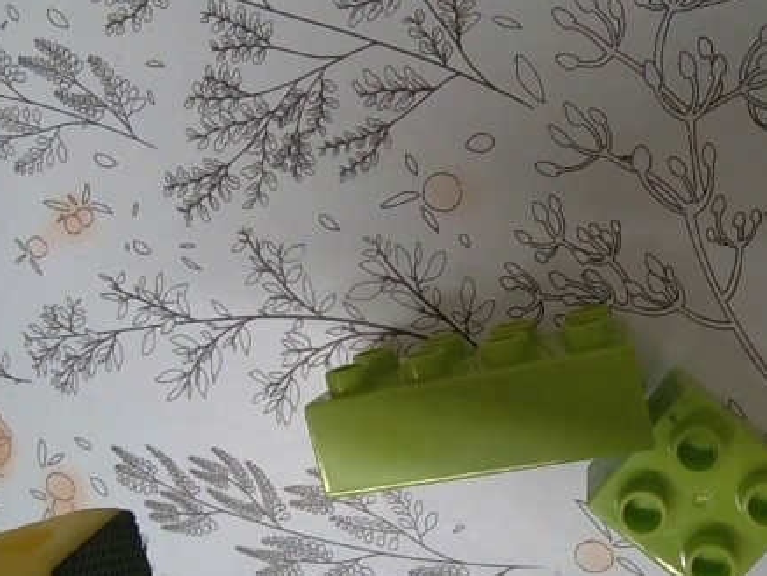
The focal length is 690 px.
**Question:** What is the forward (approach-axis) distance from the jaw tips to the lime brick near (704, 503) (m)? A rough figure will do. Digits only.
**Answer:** 0.03

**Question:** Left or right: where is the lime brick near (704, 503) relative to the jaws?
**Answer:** right

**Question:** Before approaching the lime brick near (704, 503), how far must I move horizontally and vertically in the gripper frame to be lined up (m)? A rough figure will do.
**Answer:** right: 0.05 / down: 0.02

